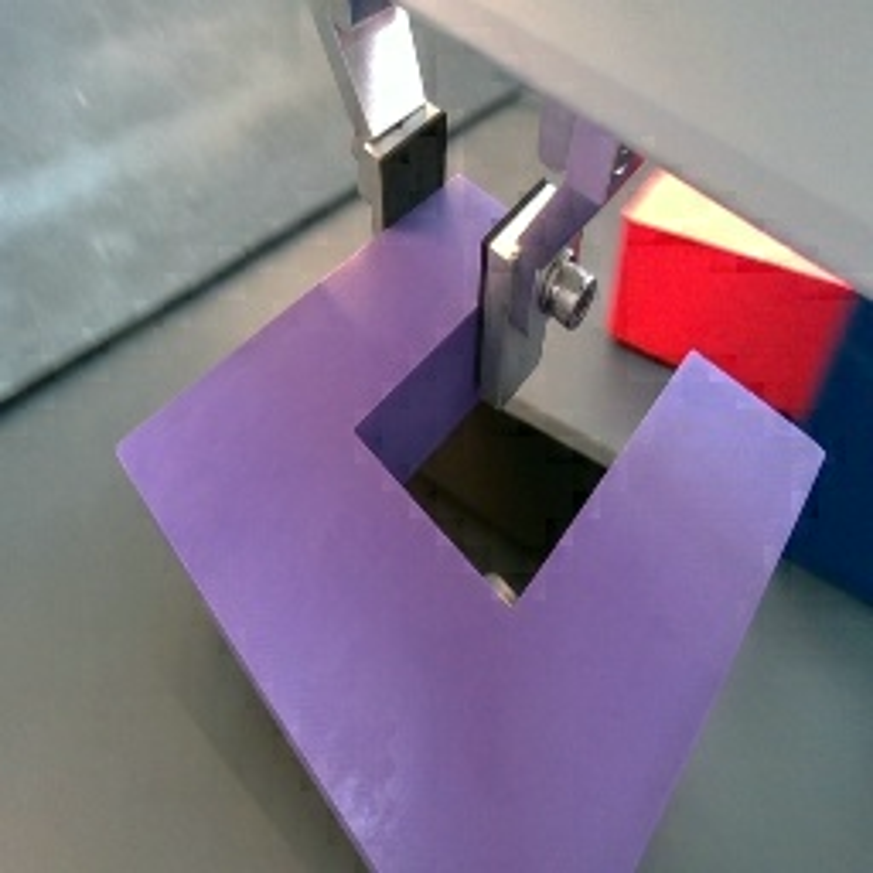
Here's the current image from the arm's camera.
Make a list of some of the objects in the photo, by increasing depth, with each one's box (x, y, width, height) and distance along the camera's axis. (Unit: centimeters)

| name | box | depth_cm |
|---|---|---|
| blue block | [788, 300, 85, 304] | 18.4 |
| red block | [610, 174, 246, 242] | 24.4 |

